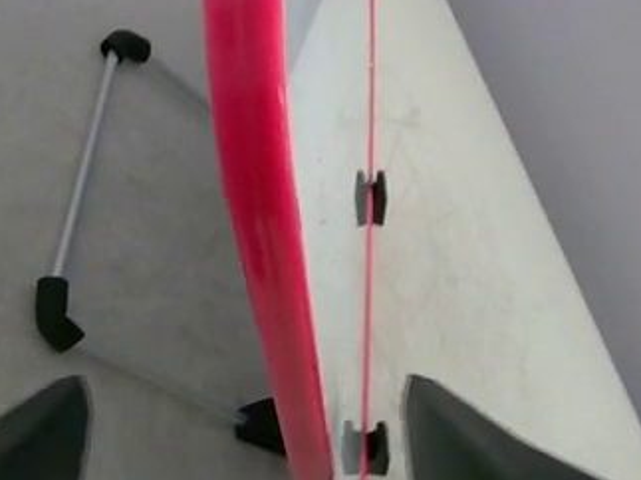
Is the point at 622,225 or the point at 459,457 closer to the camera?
the point at 459,457

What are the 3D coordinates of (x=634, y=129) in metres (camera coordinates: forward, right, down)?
(0.755, 0.288, -0.100)

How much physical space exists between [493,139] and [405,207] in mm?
228

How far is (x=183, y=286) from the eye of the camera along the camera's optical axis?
0.322 metres

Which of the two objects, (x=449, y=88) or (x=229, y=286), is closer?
(x=229, y=286)

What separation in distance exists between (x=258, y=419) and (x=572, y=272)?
0.504 metres

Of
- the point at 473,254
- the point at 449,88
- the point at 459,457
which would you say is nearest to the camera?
the point at 459,457

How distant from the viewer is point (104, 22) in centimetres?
35.3

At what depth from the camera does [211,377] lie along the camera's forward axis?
31.2 cm

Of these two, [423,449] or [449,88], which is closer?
[423,449]

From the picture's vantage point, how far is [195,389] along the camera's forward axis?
301mm

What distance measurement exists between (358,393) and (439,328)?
4.59 inches

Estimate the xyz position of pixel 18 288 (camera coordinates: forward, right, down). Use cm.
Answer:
(25.6, -10.3, 1.6)

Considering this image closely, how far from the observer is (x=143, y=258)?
1.020ft

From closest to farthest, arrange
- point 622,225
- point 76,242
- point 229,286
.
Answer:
point 76,242 < point 229,286 < point 622,225

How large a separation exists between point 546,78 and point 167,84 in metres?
0.508

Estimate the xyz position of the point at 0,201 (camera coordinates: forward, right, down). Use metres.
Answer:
(0.266, -0.112, -0.014)

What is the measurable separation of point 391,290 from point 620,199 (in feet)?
1.321

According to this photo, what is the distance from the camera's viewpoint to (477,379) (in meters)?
0.501

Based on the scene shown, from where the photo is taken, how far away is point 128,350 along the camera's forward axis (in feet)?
0.931

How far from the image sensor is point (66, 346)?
258 millimetres

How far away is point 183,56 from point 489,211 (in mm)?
322

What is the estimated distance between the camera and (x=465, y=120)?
0.673 meters
